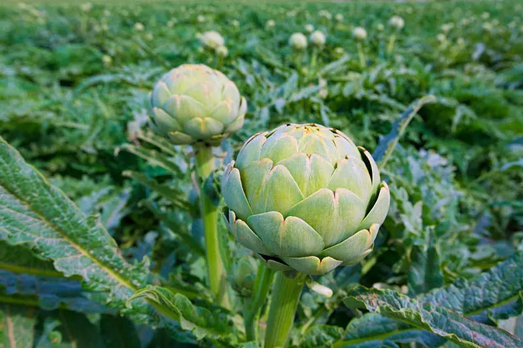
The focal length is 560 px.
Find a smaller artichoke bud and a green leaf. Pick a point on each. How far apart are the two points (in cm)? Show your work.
Smaller artichoke bud: at (197, 105), depth ~ 49.4 cm
Green leaf: at (186, 313), depth ~ 42.6 cm
Gap across the image ~ 16.8 cm
Depth gap = 49.4 - 42.6 = 6.8 cm
Distance = sqrt(gap across the image**2 + depth gap**2) = sqrt(16.8**2 + 6.8**2) = 18.1 cm
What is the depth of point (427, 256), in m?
0.525
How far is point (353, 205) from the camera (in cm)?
35.4
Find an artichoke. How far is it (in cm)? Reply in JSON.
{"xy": [305, 198], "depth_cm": 35.3}
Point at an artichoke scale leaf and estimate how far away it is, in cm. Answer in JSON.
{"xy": [286, 235], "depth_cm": 35.0}
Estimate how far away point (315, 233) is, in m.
0.349
